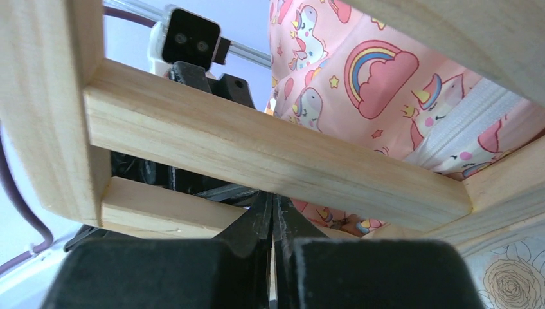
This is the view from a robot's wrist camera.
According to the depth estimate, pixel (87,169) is 4.5 inches from the camera.
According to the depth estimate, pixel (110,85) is 3.4 inches from the camera.
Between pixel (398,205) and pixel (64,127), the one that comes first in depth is pixel (64,127).
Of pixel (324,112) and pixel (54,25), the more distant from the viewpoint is pixel (324,112).
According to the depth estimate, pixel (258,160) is 4.3 inches from the camera.
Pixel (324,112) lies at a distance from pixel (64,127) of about 5.0 inches.
